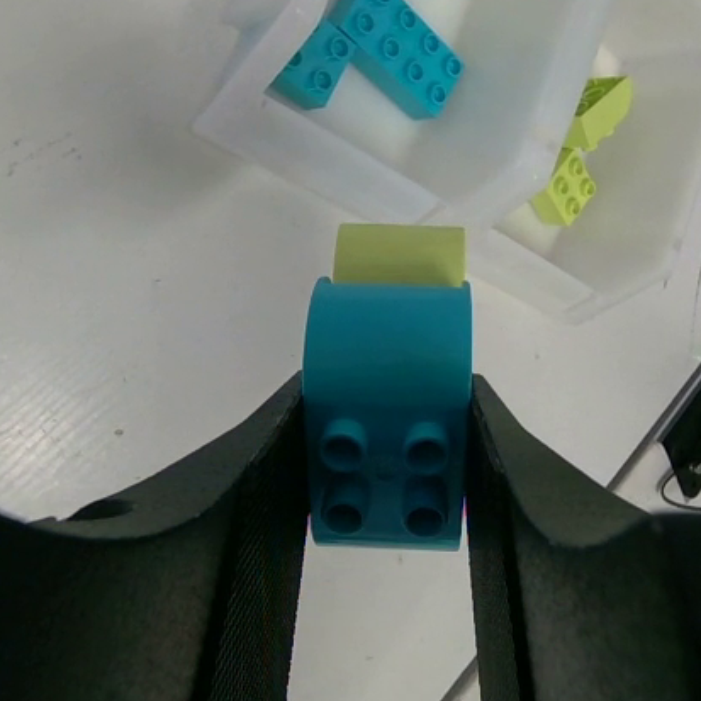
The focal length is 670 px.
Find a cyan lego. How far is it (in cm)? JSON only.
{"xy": [403, 55], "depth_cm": 30.1}
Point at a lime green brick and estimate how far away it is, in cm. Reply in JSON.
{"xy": [606, 100], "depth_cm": 37.0}
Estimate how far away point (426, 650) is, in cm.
40.3
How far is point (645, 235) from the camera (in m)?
0.36
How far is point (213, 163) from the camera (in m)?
0.28
